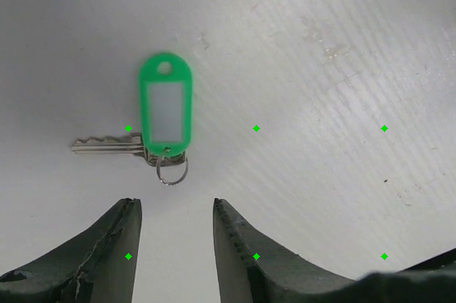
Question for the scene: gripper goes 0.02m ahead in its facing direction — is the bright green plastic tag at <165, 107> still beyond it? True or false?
True.
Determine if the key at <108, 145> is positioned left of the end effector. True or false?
True.
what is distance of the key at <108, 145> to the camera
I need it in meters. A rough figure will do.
Roughly 0.17m from the viewpoint.
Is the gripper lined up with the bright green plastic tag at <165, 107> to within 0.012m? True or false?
False.
